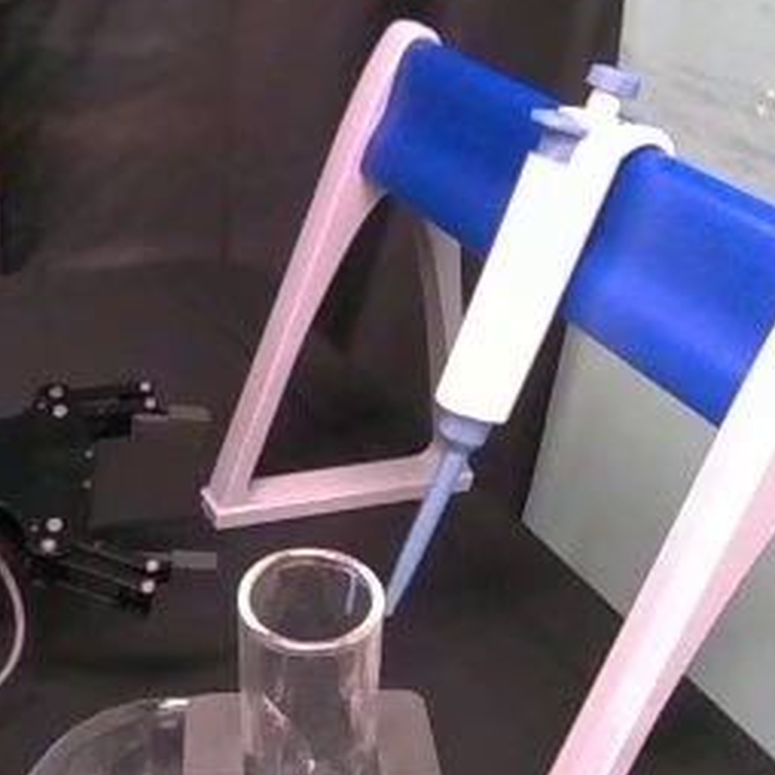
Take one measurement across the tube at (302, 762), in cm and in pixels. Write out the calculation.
True size ≈ 1.5 cm
Edge pixels: (245, 762), (376, 762)
Size in pixels = 376 - 245 = 131 px
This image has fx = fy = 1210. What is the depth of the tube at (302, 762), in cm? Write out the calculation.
Depth = focal length · true size / size in pixels = 1210 · 1.5 / 131 = 13.9 cm
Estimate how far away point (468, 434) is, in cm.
46.7
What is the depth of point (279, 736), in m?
0.134
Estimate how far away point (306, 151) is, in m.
0.963
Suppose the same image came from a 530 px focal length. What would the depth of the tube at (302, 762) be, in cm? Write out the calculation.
Depth = focal length · true size / size in pixels = 530 · 1.5 / 131 = 6.1 cm
